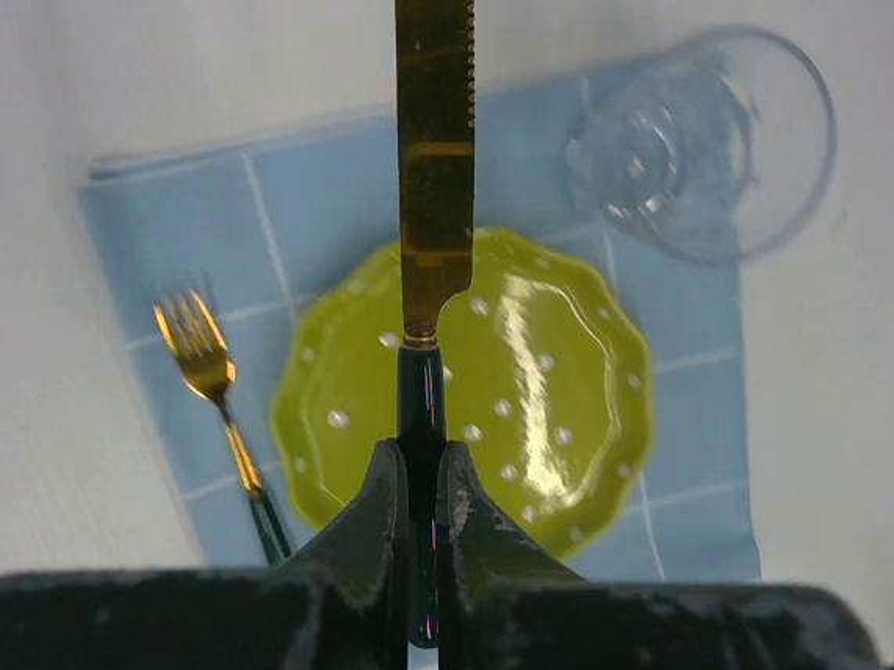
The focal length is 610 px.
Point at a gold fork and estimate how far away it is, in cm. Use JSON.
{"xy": [187, 324], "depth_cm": 29.8}
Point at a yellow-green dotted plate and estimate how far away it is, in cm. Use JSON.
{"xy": [545, 360], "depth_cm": 31.8}
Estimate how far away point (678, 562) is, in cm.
36.9
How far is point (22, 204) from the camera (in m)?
0.279
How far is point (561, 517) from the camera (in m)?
0.342
